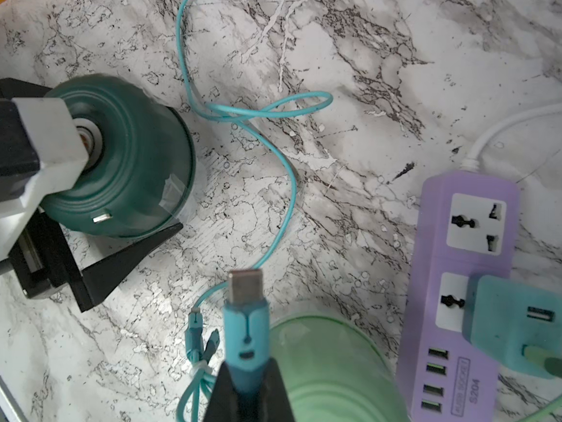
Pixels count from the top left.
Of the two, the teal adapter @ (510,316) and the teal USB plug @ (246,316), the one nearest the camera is the teal USB plug.
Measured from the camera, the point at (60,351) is 10.3in away.
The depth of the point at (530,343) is 7.1in.
